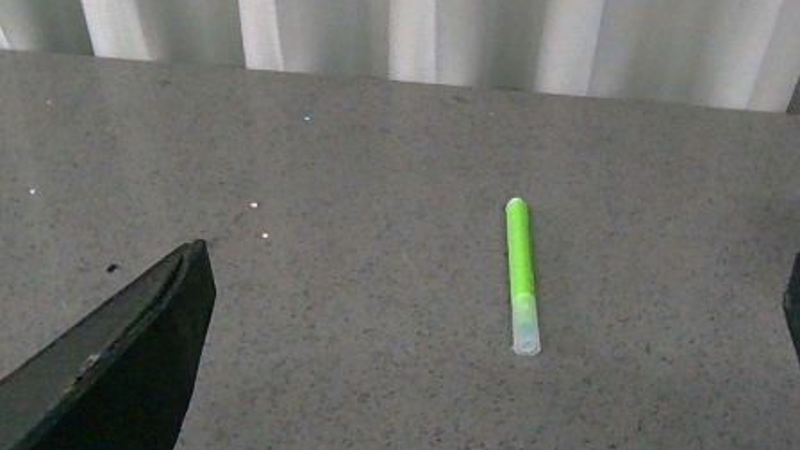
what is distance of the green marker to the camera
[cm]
45.5
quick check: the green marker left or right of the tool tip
right
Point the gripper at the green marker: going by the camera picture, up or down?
down
